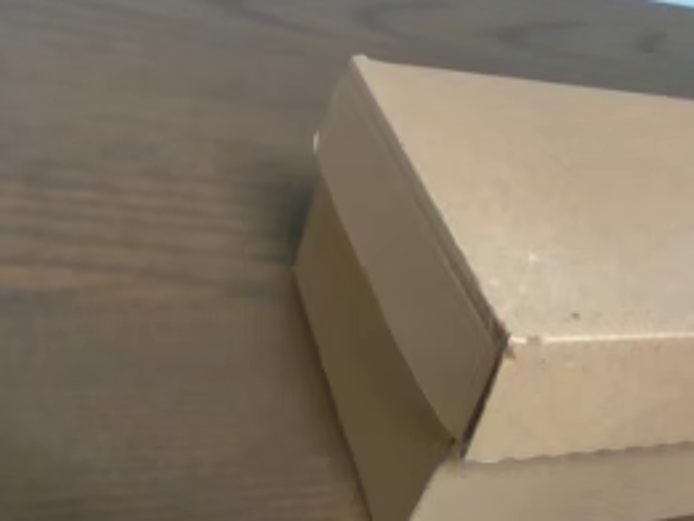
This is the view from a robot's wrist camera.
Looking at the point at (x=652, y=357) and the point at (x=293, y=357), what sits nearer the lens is the point at (x=652, y=357).
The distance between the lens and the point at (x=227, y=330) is 32.3 centimetres.
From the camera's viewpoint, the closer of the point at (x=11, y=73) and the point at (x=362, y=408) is the point at (x=362, y=408).
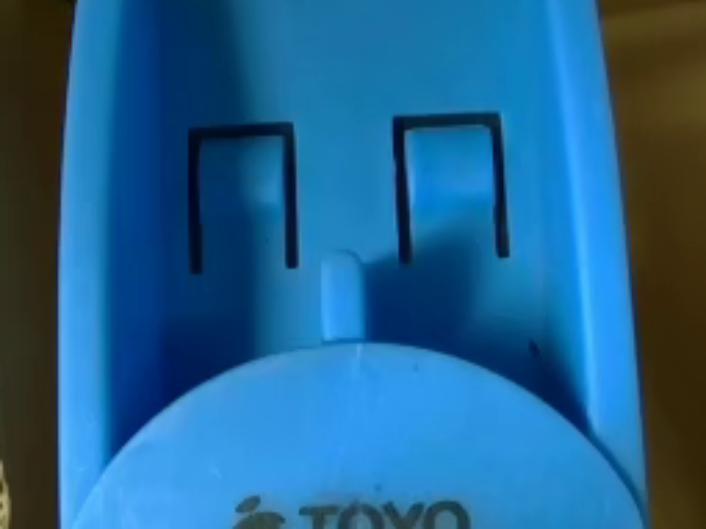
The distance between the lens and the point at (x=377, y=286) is 8.8 centimetres.
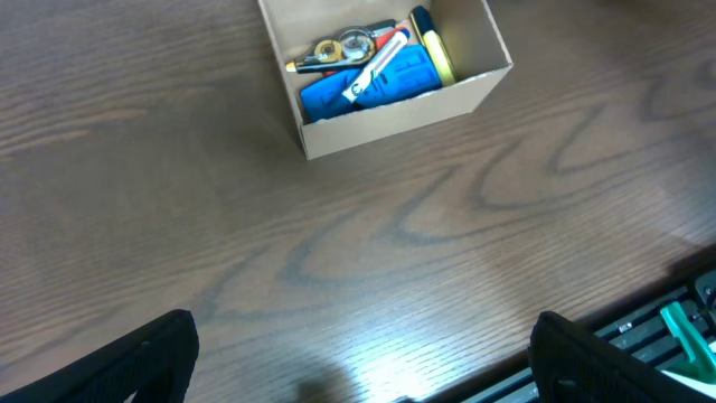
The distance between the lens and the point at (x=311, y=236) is 37.0 centimetres.
